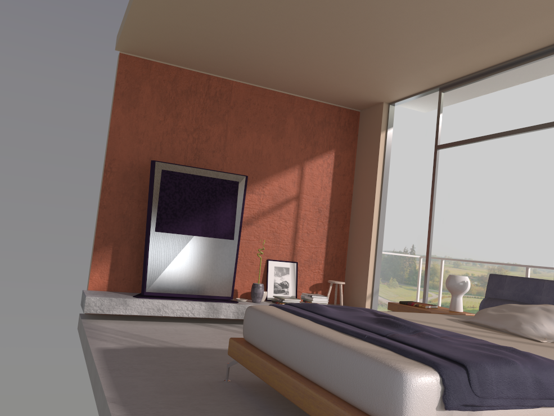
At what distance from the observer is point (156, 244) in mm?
5734

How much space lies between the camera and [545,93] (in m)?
22.2

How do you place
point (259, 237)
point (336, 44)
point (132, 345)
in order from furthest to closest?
point (259, 237) > point (336, 44) > point (132, 345)

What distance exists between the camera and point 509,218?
22001 mm

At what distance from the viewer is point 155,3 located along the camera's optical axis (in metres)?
4.72

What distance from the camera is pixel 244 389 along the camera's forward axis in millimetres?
3448

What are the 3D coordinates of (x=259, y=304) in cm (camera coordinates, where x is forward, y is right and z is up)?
(620, -22, -119)

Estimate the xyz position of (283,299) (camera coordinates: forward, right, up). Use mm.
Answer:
(6324, 86, -1162)

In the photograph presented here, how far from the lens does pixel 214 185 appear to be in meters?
6.09

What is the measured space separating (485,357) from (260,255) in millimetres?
4661

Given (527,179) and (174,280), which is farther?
(527,179)

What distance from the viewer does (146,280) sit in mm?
5659

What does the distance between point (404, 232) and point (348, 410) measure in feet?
71.0

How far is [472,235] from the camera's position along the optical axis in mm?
22330

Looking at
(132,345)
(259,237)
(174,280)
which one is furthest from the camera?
(259,237)

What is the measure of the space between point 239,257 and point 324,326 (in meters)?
3.81

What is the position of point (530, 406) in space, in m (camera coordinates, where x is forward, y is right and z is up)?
(2.20, 1.12, -0.87)

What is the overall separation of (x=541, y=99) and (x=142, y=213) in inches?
846

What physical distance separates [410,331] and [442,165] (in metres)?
21.6

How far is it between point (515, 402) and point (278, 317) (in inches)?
55.8

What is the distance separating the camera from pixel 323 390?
248 cm

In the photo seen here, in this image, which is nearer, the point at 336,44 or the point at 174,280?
the point at 336,44

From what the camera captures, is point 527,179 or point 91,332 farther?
point 527,179
